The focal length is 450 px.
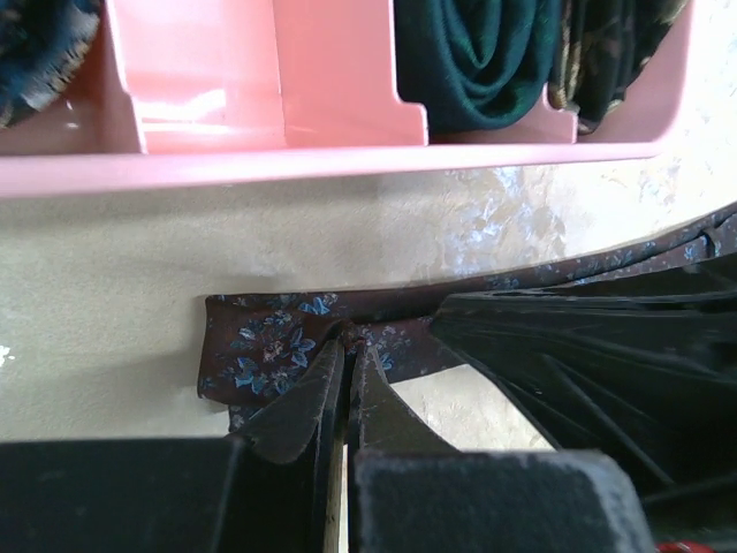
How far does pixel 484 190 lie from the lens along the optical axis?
228 mm

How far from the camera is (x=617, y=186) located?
0.301 m

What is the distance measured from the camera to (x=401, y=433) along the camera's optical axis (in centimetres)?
7.7

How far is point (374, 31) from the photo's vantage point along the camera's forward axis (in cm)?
10.8

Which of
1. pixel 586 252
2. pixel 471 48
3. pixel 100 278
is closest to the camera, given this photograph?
pixel 471 48

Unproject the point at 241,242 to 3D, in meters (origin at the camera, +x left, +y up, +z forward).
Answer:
(0.048, 0.014, 0.161)

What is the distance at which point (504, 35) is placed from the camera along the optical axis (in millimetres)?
127

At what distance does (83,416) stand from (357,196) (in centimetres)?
12.4

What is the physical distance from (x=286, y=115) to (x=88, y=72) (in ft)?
0.244

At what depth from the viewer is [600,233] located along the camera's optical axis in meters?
0.298

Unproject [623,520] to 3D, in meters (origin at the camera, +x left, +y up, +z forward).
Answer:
(-0.017, -0.017, 0.031)

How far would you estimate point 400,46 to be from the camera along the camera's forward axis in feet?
0.356

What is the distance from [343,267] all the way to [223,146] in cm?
6.6

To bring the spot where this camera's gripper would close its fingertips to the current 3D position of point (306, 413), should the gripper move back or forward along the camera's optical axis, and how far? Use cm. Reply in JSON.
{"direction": "back", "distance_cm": 6.0}

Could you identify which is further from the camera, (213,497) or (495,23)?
(495,23)

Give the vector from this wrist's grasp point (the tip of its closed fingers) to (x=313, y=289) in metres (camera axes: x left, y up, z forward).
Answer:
(0.017, 0.021, 0.033)

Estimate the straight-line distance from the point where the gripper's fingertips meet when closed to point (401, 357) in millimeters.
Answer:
61

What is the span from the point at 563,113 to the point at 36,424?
0.608 feet

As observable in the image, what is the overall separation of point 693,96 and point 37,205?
1.382 ft

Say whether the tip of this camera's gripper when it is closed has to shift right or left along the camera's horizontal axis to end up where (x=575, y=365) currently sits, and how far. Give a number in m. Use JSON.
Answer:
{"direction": "right", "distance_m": 0.066}

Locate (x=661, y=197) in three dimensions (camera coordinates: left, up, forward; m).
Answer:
(-0.218, 0.063, 0.339)

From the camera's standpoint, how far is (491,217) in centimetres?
23.4

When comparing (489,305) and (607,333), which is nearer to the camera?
(607,333)

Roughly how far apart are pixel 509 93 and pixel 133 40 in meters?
0.112

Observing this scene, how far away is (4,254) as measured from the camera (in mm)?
123

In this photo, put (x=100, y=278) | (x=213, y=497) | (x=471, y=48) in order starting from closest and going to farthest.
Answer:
1. (x=213, y=497)
2. (x=471, y=48)
3. (x=100, y=278)
